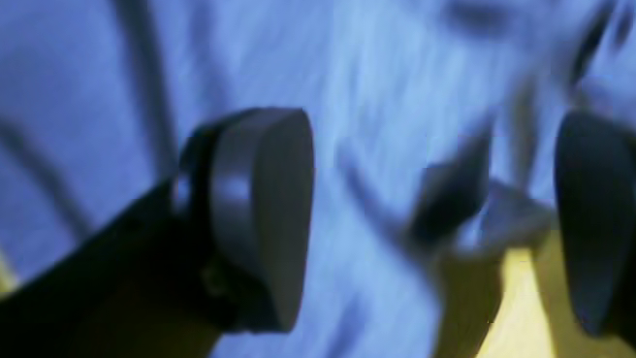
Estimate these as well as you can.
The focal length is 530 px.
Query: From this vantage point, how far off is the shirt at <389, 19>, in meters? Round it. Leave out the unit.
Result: 0.25
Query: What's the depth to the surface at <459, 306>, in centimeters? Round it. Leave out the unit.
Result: 21
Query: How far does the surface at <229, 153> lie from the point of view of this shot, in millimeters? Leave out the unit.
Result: 88
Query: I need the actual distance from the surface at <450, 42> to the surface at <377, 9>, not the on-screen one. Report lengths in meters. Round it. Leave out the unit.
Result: 0.04
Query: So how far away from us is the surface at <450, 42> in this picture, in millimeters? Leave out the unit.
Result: 227
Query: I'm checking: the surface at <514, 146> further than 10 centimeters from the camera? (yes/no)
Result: yes
